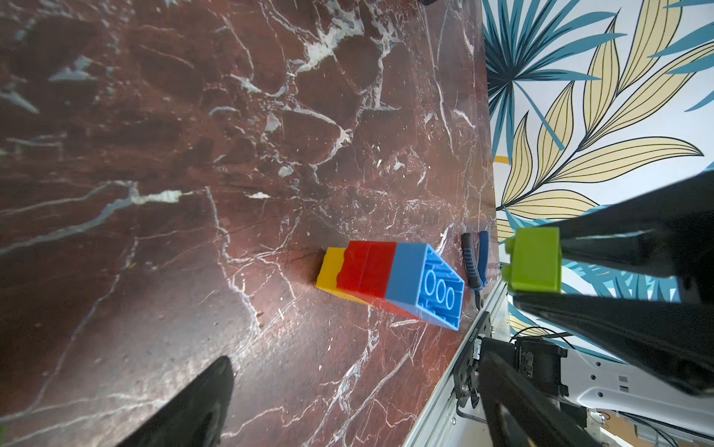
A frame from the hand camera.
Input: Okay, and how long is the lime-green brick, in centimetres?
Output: About 3.2 cm.
